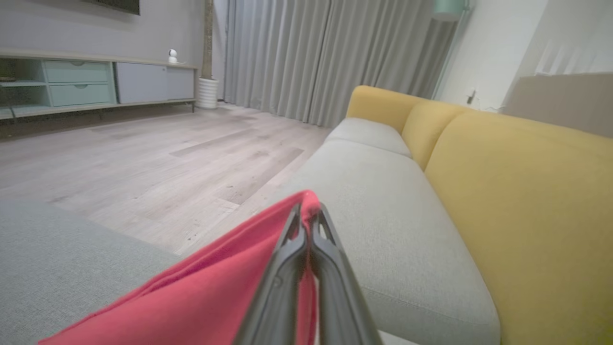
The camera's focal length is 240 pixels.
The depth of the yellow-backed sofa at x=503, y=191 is 0.59 m.
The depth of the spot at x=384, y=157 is 1.15 m.
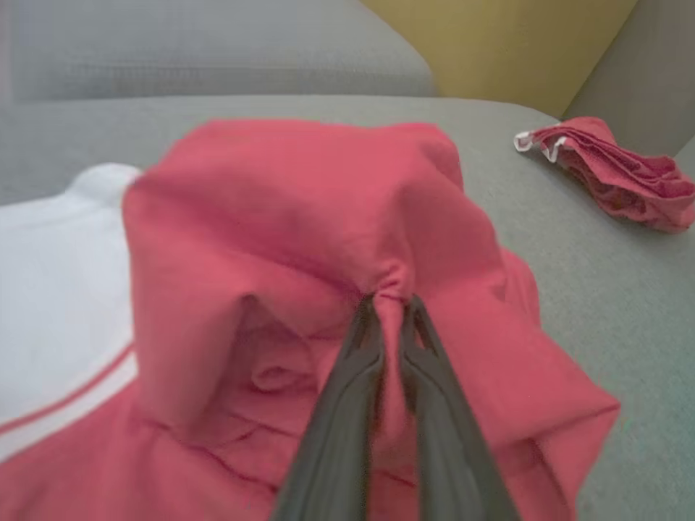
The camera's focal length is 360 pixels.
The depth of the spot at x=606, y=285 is 0.23 m.
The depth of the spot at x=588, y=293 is 0.22 m.
